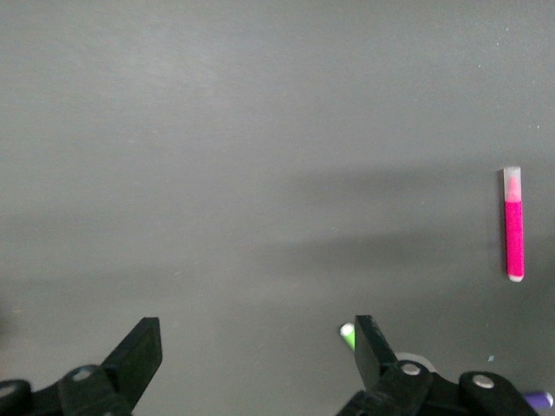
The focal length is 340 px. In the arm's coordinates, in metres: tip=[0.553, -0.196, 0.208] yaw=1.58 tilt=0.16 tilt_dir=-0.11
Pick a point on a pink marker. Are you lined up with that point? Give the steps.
Pink marker: pixel (513, 224)
Spot straight below the gripper: (274, 219)
Offset right in the image ~ 0.264 m
Offset up in the image ~ -0.007 m
Image right, in the arm's axes = (cos(yaw), sin(yaw)) = (cos(1.58), sin(1.58)) = (-0.009, 1.000)
Image up, in the arm's axes = (-sin(yaw), cos(yaw)) = (-1.000, -0.009)
Move = offset right * image right + offset up * image up = 0.264 * (-0.009, 1.000) + (-0.007) * (-1.000, -0.009) = (0.005, 0.264) m
Target = tip + move = (0.553, -0.196) + (0.005, 0.264) = (0.558, 0.068) m
Length of the move = sqrt(0.005**2 + 0.264**2) = 0.264 m
Lined up (within 0.02 m)? 0.264 >= 0.02, so no
